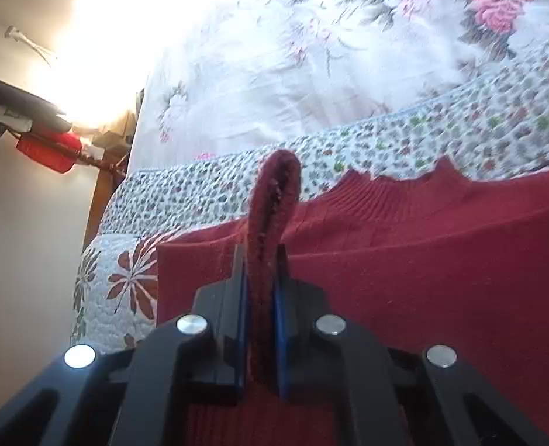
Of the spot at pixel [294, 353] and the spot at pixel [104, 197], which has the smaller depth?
the spot at pixel [294, 353]

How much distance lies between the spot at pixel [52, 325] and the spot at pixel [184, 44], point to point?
The distance is about 2.12 m.

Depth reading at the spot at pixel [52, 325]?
2.14 m.

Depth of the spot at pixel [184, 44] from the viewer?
About 1.16 m.

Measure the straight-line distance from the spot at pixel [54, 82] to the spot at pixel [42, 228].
It comes to 1.09 m.

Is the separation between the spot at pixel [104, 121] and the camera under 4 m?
yes

